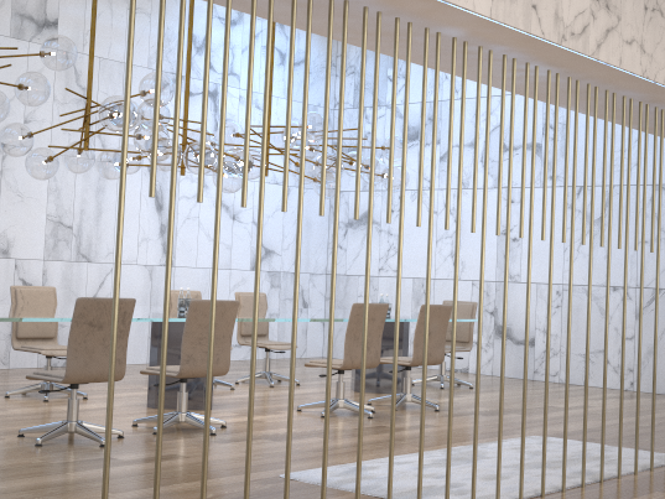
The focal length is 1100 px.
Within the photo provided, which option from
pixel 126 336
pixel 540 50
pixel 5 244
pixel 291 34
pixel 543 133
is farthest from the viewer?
pixel 543 133

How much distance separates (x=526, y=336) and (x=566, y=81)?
1744 millimetres

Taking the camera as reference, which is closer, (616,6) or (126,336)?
(616,6)

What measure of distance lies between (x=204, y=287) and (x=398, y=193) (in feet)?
10.3

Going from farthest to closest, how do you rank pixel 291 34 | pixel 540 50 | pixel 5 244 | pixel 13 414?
pixel 5 244, pixel 13 414, pixel 540 50, pixel 291 34

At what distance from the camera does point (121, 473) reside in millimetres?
6458

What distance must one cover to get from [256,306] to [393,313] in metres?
7.63

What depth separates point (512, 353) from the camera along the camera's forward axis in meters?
14.4

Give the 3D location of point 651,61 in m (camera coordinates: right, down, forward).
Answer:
(1.96, -1.16, 6.70)

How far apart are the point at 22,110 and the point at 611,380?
25.3 feet

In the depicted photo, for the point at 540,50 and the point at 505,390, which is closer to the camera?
the point at 540,50

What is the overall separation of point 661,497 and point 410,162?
959 centimetres

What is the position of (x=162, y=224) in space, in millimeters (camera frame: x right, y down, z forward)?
(-2184, -321, 14157)

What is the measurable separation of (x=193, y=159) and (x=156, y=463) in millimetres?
5194

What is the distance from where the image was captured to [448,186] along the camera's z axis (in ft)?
18.2

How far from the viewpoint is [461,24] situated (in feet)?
18.0

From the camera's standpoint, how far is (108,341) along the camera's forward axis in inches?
296

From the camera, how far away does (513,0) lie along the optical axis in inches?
216

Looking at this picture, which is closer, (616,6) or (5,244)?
(616,6)

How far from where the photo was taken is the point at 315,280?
16.4m

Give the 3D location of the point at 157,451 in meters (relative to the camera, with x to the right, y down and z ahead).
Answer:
(-0.66, 0.76, 4.15)

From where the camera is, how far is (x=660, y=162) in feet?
24.5

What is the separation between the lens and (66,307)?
31.3 feet
